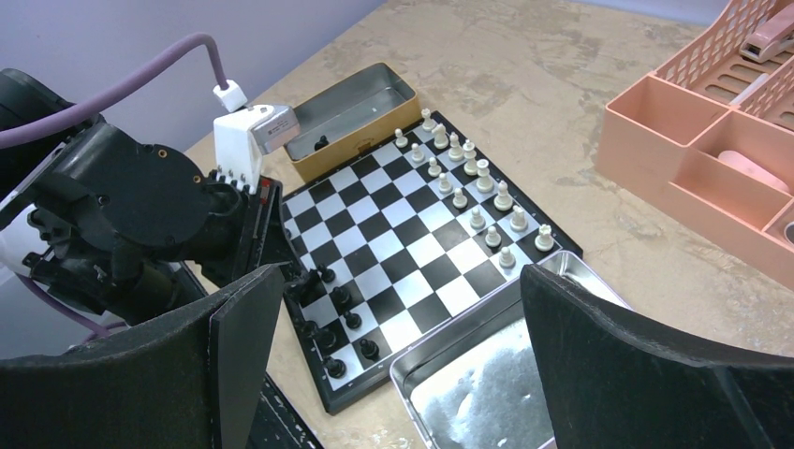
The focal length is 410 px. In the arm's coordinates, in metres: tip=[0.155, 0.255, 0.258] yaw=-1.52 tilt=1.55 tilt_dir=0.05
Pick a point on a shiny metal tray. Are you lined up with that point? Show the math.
Shiny metal tray: pixel (464, 374)
Spot straight below the gripper: (478, 422)
Offset right in the image ≈ -0.007 m
Offset up in the image ≈ 0.040 m
Image right, in the arm's axes = (cos(yaw), sin(yaw)) = (cos(-1.52), sin(-1.52)) = (0.051, -0.999)
Image up, in the arm's axes = (-sin(yaw), cos(yaw)) = (0.999, 0.051)
Move = offset right × image right + offset up × image up = -0.007 × (0.051, -0.999) + 0.040 × (0.999, 0.051) = (0.040, 0.009) m
Target = tip + move = (0.155, 0.255) + (0.040, 0.009) = (0.195, 0.264) m
Distance to move = √(0.040² + 0.009²) = 0.041 m
Lined up (within 0.02 m)? 0.041 ≥ 0.02, so no
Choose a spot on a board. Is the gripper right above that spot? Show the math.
Board: pixel (373, 224)
Spot straight below the gripper: (478, 422)
Offset right in the image ≈ -0.093 m
Offset up in the image ≈ 0.212 m
Image right, in the arm's axes = (cos(yaw), sin(yaw)) = (cos(-1.52), sin(-1.52)) = (0.051, -0.999)
Image up, in the arm's axes = (-sin(yaw), cos(yaw)) = (0.999, 0.051)
Move = offset right × image right + offset up × image up = -0.093 × (0.051, -0.999) + 0.212 × (0.999, 0.051) = (0.207, 0.104) m
Target = tip + move = (0.155, 0.255) + (0.207, 0.104) = (0.362, 0.359) m
Distance to move = √(0.207² + 0.104²) = 0.232 m
Lined up (within 0.02 m)? 0.232 ≥ 0.02, so no
